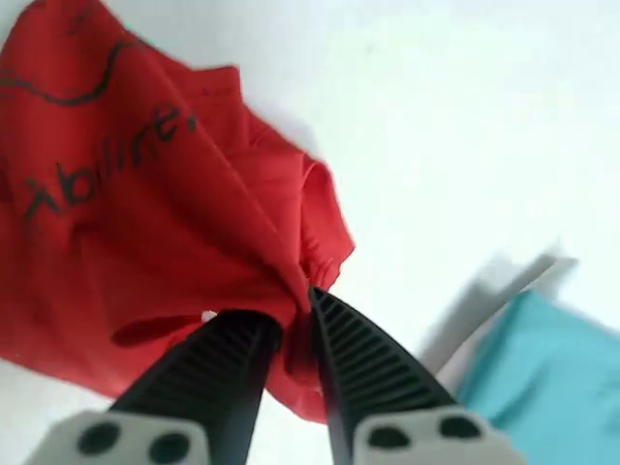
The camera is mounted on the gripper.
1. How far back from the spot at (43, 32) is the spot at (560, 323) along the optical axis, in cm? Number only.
5.3
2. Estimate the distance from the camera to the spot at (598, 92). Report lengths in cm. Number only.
24.8
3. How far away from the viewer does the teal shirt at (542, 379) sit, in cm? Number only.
22.0
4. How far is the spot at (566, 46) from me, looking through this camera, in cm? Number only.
24.1
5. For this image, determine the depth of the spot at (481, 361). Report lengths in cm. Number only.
22.3
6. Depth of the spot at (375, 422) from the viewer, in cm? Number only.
7.7
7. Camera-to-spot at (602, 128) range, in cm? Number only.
25.1
